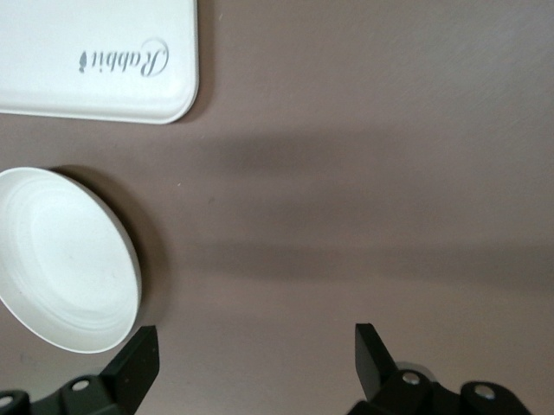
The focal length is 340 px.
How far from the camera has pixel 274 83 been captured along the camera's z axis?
9.32 inches

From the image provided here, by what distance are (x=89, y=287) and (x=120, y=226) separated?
0.106m

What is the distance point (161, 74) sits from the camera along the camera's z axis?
25.8 centimetres

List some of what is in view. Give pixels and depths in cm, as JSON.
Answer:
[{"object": "plate", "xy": [61, 259], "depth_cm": 35.2}]

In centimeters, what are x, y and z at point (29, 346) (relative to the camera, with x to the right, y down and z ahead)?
(-31.3, 17.3, 41.7)

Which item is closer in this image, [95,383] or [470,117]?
[95,383]

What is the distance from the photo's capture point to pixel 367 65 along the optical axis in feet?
0.710

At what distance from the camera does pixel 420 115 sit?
0.216 meters

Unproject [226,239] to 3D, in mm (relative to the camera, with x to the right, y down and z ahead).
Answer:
(-45, 27, 286)

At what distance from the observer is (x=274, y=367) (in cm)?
31.2

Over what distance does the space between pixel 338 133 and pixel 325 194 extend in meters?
0.046

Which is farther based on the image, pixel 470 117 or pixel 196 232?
pixel 196 232

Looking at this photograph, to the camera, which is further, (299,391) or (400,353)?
(299,391)

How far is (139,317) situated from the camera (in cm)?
34.5

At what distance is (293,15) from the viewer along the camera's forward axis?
0.723 feet

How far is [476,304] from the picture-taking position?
0.240 metres

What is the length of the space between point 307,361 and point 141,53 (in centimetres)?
29.3

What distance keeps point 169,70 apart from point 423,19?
0.180 m
